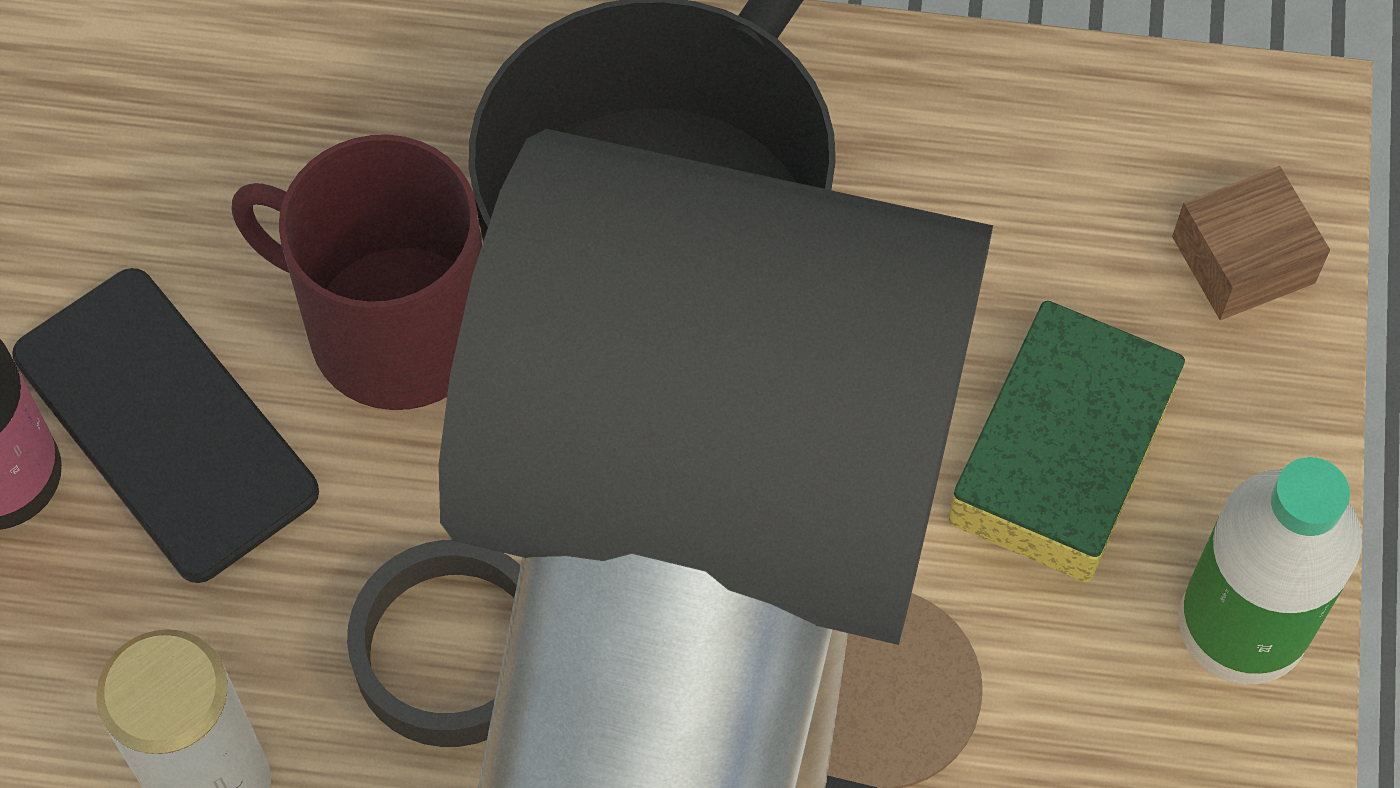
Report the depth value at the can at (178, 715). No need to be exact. That's 1.1 m.
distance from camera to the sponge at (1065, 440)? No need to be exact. It's about 1.2 m away.
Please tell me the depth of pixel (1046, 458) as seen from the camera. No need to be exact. I'd estimate 1.2 m.
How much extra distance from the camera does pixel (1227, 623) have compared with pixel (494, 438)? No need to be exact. It's 0.6 m deeper.
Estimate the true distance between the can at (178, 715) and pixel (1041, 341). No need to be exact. Roughly 0.4 m in a straight line.
